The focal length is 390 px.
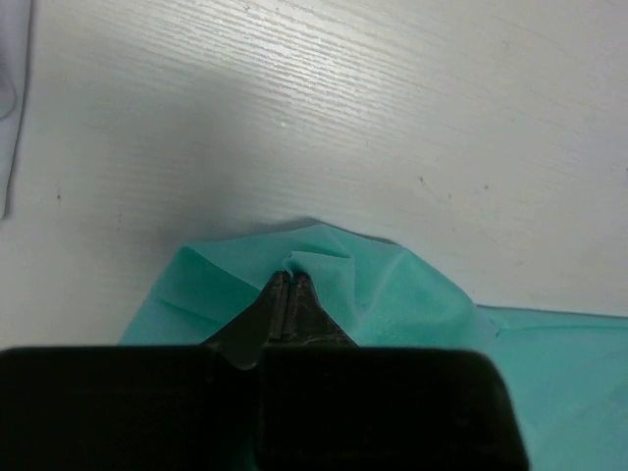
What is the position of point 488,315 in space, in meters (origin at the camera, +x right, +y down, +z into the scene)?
(0.107, 0.045, 0.226)

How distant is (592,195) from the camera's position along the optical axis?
0.211 meters

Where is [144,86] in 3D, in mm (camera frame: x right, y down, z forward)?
(-64, -60, 150)

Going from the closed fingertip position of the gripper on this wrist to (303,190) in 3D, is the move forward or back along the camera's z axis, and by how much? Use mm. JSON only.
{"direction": "forward", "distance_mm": 29}

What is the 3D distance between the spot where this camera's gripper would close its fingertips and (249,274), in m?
0.035

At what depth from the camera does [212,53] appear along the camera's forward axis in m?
0.151

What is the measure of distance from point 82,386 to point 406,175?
0.172 meters

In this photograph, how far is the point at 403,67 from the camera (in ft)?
0.547

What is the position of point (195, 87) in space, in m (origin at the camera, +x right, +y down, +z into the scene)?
(-0.044, -0.061, 0.154)

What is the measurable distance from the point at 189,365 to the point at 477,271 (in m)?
0.207

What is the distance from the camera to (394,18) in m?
0.159

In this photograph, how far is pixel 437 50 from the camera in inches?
6.56

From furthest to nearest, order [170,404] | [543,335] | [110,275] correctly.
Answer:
[543,335] > [110,275] > [170,404]

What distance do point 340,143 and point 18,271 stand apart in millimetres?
152

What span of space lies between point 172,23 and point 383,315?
163 millimetres

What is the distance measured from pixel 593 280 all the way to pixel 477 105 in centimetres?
14.1

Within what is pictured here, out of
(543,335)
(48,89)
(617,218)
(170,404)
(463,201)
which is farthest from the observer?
(543,335)

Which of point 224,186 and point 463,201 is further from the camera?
point 463,201

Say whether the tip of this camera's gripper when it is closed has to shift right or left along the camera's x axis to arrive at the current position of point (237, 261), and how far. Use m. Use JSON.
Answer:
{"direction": "left", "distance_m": 0.026}

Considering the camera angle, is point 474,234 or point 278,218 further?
point 474,234

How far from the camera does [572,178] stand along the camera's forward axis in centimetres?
20.4

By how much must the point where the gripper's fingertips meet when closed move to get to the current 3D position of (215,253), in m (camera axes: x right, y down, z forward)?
(-0.036, -0.010, 0.027)

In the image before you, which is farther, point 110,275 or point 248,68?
point 110,275

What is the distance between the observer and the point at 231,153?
6.53 inches

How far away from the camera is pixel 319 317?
98 mm

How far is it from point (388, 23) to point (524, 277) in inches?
6.24

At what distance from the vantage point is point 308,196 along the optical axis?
180 mm
